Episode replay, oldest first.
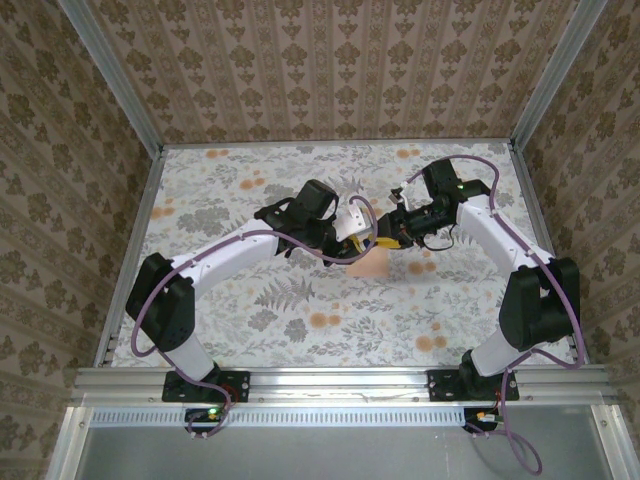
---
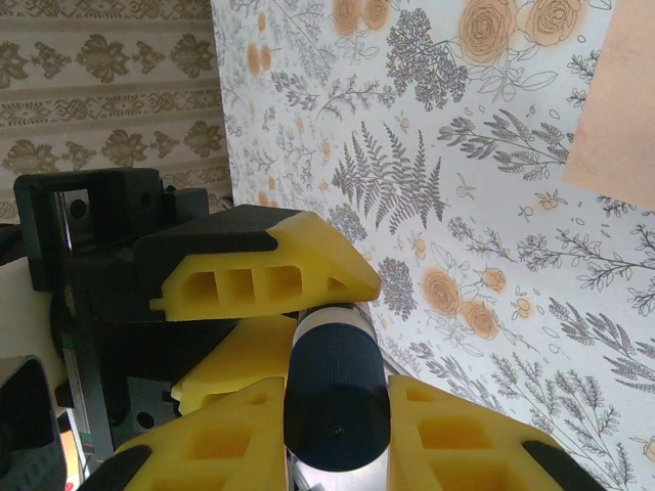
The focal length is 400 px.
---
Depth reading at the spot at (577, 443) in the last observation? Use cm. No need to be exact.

26

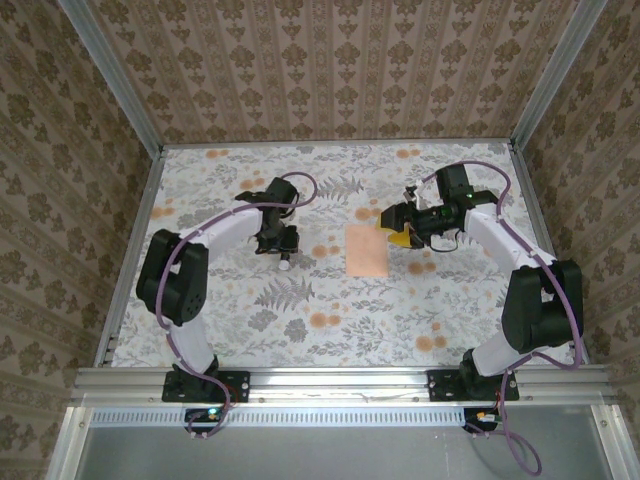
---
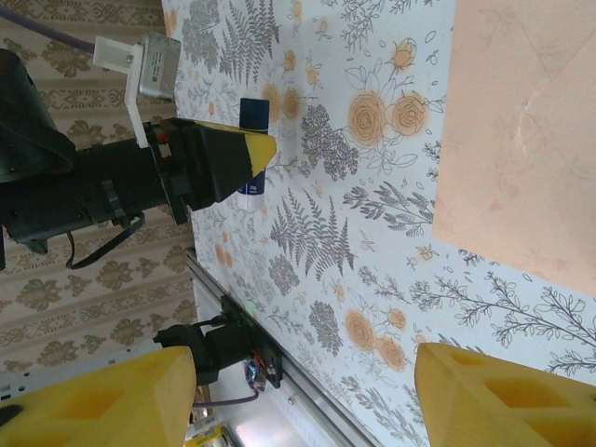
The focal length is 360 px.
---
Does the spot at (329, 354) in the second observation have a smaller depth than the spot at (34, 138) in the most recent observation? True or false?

True

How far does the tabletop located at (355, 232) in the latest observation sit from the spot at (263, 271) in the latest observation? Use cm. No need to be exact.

22

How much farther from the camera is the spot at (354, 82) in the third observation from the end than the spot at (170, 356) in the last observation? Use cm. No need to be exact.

27

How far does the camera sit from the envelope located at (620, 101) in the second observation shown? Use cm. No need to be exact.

19

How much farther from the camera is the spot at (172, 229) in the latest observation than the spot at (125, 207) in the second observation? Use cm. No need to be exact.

68

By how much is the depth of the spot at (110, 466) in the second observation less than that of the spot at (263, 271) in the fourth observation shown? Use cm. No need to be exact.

45

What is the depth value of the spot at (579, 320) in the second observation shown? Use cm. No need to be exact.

23

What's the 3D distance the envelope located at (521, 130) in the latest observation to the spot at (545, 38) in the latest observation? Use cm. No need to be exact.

4

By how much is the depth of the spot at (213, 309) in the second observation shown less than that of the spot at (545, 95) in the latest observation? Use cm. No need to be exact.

6

